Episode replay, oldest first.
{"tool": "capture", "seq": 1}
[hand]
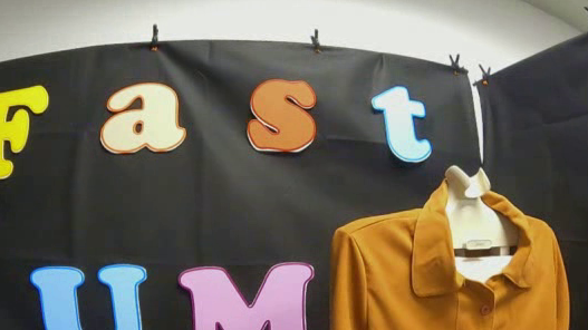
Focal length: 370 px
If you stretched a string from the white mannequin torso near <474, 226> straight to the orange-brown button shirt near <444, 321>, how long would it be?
16.1 centimeters.

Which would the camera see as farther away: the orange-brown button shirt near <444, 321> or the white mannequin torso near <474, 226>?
The white mannequin torso.

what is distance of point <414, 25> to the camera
133.3 centimeters.

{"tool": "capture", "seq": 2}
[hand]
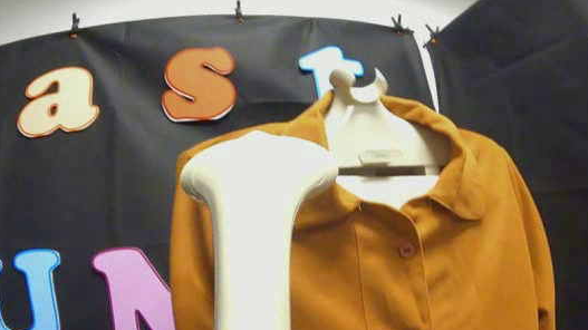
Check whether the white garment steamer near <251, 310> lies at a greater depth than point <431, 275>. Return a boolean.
False

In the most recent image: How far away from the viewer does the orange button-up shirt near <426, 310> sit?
31.2 centimeters.

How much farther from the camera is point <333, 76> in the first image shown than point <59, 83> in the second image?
29.2 centimeters.

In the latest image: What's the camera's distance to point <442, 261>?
33.7 centimeters.

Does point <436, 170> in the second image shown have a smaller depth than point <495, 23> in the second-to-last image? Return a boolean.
True

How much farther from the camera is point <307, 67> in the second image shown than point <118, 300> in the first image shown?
29.2 centimeters.

